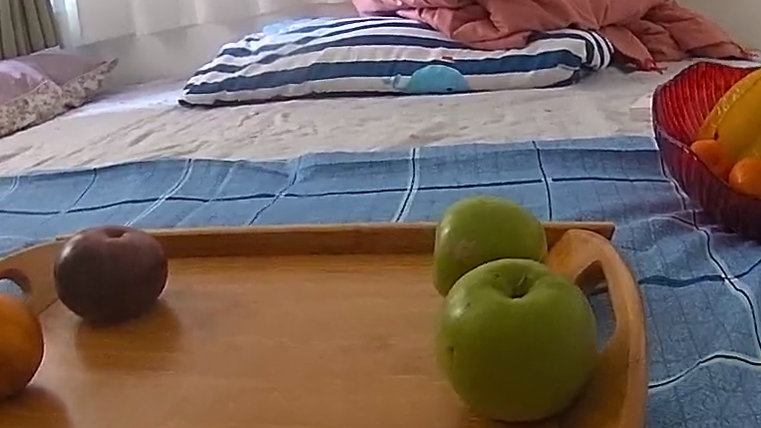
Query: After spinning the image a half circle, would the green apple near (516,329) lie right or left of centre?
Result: left
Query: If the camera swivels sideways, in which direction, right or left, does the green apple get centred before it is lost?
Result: right
